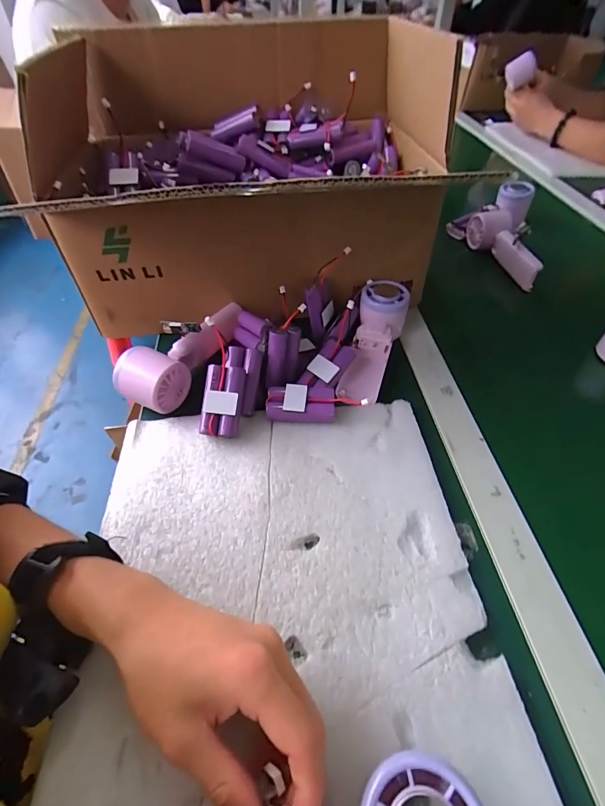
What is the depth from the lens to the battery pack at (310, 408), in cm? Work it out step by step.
Opposite edges: (265, 404), (334, 404)
True size across the line of sight ≈ 6.8 cm
Size in pixels = 334 − 265 = 69 px
Focal length ≈ 390 px
Depth = focal length × true size / size in pixels = 390 × 6.8 / 69 = 38.4 cm
